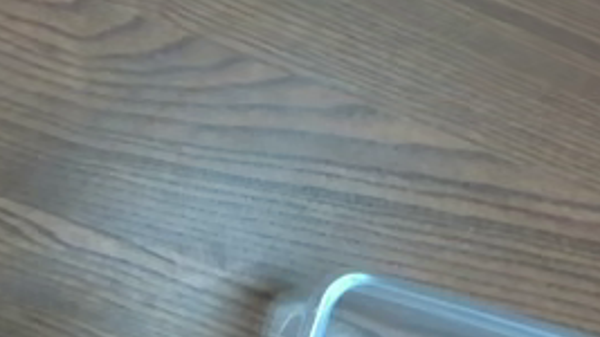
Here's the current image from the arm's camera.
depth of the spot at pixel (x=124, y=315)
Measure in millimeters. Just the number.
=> 383
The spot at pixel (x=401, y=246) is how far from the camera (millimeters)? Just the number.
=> 441
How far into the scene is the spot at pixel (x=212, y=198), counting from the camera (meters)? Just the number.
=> 0.407
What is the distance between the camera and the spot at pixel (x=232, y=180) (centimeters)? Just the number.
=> 41.2
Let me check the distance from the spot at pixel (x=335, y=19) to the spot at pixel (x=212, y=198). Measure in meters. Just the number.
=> 0.131
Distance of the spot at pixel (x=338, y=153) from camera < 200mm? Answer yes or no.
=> No
